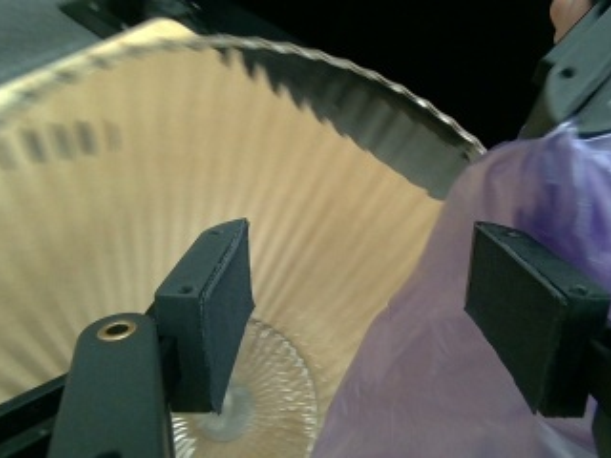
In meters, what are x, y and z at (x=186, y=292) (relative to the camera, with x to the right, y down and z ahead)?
(-0.020, 0.011, 0.070)

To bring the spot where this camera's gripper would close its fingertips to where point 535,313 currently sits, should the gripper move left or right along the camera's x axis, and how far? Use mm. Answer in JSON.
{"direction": "right", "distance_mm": 27}

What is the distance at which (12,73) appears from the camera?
1.253m

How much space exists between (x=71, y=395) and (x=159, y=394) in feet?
0.037

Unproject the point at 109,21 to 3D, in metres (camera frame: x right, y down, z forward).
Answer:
(-0.678, -0.720, 1.462)

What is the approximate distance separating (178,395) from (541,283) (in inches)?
2.56

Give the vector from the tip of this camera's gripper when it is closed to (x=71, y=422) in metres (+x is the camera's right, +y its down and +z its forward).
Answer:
(-0.042, 0.015, -0.063)

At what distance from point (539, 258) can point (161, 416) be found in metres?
0.070

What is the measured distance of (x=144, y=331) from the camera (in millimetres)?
66

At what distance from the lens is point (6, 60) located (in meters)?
1.272

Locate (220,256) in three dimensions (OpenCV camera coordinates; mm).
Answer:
(-16, 5, 82)

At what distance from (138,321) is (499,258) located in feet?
0.232

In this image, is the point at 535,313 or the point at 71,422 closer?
the point at 71,422

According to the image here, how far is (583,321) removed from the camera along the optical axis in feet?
0.213

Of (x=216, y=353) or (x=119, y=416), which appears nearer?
(x=119, y=416)

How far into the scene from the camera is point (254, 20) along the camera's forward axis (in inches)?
55.19

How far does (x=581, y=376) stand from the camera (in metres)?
0.069

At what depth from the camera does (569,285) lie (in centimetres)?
6.7

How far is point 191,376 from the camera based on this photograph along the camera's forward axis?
0.071m

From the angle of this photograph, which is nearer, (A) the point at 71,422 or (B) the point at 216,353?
(A) the point at 71,422

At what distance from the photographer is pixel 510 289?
0.265 feet

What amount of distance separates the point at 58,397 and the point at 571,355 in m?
0.082

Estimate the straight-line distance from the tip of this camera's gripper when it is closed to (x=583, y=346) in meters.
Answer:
0.057

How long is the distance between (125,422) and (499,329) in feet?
0.239
